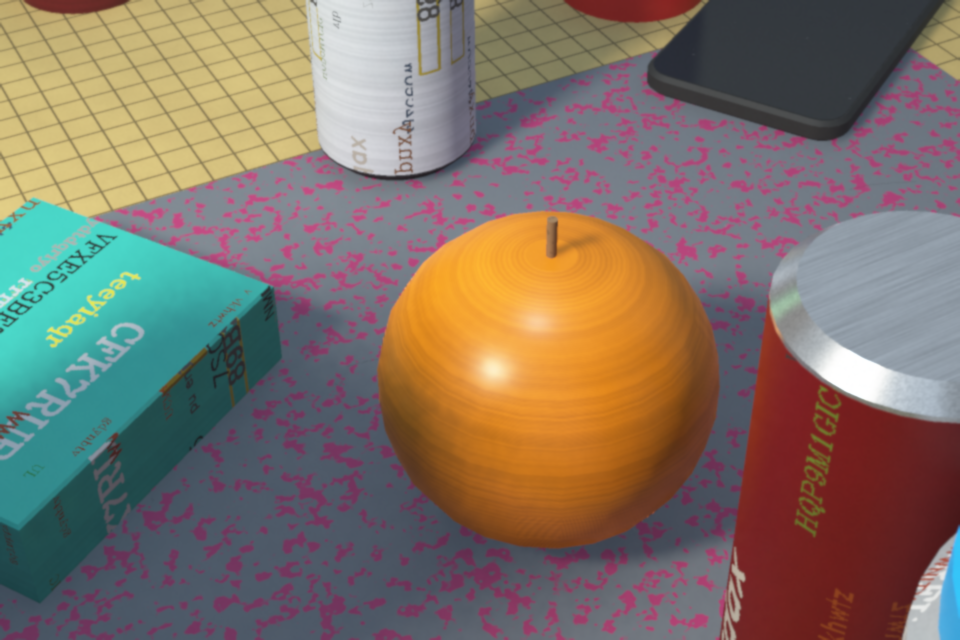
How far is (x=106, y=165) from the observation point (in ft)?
1.736

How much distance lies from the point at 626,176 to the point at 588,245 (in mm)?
157

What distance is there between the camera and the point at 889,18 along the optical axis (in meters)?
0.581

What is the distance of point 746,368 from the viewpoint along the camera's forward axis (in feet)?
1.471

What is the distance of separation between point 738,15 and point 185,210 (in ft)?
0.715

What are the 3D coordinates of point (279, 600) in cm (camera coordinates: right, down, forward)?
(-4.9, 6.8, 38.6)

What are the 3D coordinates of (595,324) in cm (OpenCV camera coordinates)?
(2.6, 0.1, 35.2)

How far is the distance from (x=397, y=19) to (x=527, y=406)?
172 mm

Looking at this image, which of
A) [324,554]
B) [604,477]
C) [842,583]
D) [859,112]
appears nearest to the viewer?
[842,583]

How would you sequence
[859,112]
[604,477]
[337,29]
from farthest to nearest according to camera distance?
[859,112] > [337,29] > [604,477]

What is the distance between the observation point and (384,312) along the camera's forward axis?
0.468m

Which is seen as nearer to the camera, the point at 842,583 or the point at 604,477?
the point at 842,583

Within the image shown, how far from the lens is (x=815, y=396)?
0.848 feet

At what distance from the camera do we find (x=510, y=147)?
1.750ft

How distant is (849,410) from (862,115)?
313 millimetres

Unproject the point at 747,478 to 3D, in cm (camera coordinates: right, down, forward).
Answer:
(4.9, 2.9, 29.3)

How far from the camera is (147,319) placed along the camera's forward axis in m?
0.423

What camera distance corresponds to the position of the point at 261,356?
17.37 inches

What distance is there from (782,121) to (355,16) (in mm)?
153

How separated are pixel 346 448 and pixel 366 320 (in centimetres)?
5.3

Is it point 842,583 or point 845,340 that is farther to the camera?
point 842,583

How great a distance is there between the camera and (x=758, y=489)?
0.286 metres
